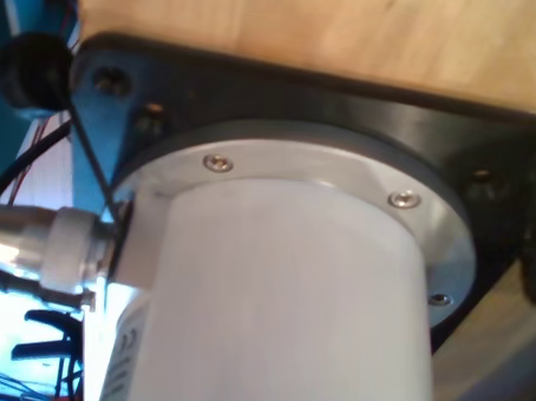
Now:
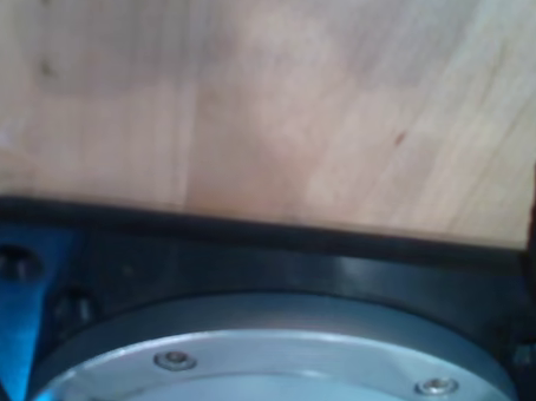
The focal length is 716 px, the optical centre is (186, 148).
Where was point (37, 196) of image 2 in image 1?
[134, 33]
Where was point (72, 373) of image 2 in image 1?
[146, 168]
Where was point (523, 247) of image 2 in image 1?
[481, 100]
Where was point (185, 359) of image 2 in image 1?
[226, 162]
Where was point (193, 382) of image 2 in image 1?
[230, 182]
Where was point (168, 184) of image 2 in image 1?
[226, 31]
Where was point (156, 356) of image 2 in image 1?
[205, 159]
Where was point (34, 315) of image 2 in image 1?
[122, 128]
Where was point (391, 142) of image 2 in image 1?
[384, 7]
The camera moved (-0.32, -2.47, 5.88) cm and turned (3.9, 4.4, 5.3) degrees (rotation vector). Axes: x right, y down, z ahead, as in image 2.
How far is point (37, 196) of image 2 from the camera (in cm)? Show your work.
Match in image 1: (134, 33)
Lens distortion: small
With the camera's turn undone = (134, 33) rotated by (-3.9, -4.4, -5.3) degrees = (71, 89)
Parallax in y = 89 − 196 = -107 px
Pixels from centre = 89 − 148 = -59 px
Depth = (focal length × move down − pixels from centre × move ahead) ÷ parallax = (716 × (-2.47) − (-59) × 5.88) ÷ (-107) = (-1768.52 − (-346.92)) ÷ (-107) = -1421.6 ÷ (-107) = 13.3 cm
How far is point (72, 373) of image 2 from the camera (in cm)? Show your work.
Match in image 1: (146, 168)
Lens distortion: small
With the camera's turn undone = (146, 168) rotated by (-3.9, -4.4, -5.3) degrees = (95, 223)
Parallax in y = 223 − 373 = -150 px
Pixels from centre = 223 − 148 = 75 px
Depth = (focal length × move down − pixels from centre × move ahead) ÷ parallax = (716 × (-2.47) − 75 × 5.88) ÷ (-150) = (-1768.52 − 441) ÷ (-150) = -2209.52 ÷ (-150) = 14.7 cm
